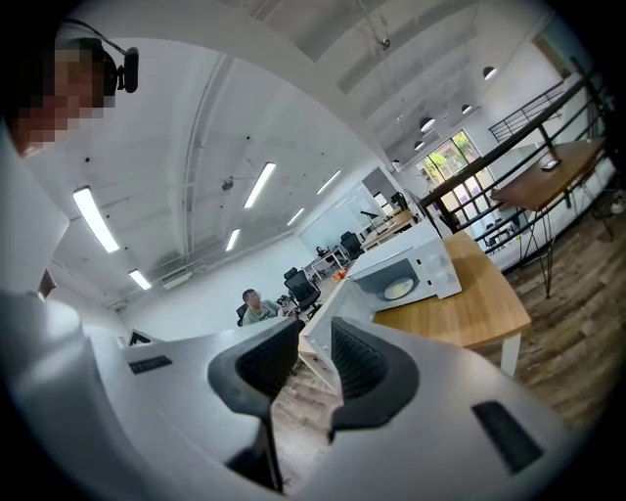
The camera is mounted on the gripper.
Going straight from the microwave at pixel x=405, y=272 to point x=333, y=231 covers 529 cm.
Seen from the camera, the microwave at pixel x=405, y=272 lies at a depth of 72 cm.
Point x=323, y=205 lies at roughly 596 cm from the camera.
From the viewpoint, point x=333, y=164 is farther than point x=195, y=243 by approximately 97 cm.
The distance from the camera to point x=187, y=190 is 210 cm.
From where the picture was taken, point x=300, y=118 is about 250 cm away.
